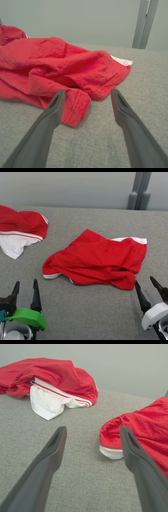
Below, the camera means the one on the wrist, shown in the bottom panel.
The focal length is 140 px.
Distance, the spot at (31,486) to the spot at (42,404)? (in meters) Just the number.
0.254
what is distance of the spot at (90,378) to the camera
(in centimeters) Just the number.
35.4
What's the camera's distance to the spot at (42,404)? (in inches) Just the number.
11.6
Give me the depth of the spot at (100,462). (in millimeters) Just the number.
214
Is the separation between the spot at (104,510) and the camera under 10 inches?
yes
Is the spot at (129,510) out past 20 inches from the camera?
no
